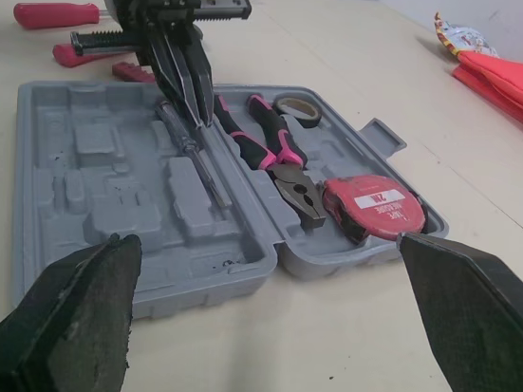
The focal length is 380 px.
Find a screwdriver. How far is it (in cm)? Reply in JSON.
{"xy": [31, 15], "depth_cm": 36.4}
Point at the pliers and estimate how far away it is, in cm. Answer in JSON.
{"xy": [282, 158], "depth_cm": 26.7}
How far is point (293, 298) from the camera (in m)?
0.198
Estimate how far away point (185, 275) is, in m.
0.186
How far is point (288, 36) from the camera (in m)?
0.523
